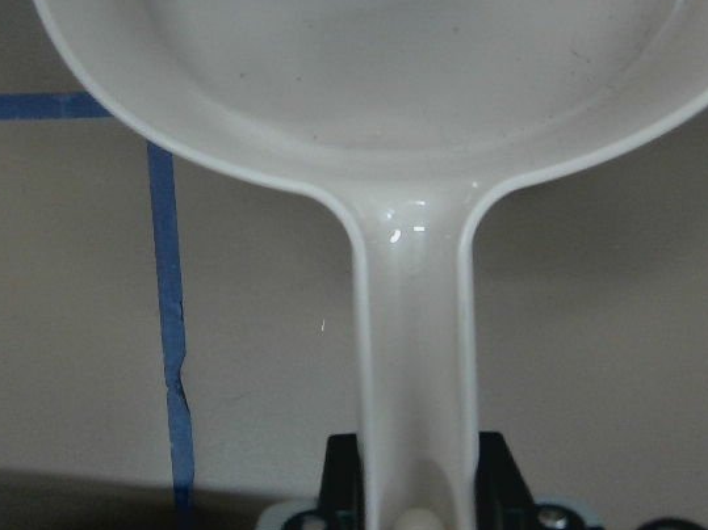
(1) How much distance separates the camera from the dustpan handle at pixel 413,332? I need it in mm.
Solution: 147mm.
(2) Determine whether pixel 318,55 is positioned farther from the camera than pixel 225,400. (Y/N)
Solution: N.
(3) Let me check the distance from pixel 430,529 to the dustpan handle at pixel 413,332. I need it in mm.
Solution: 44mm.
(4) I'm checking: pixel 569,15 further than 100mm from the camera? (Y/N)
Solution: Y.
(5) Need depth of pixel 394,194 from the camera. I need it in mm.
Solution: 154mm.
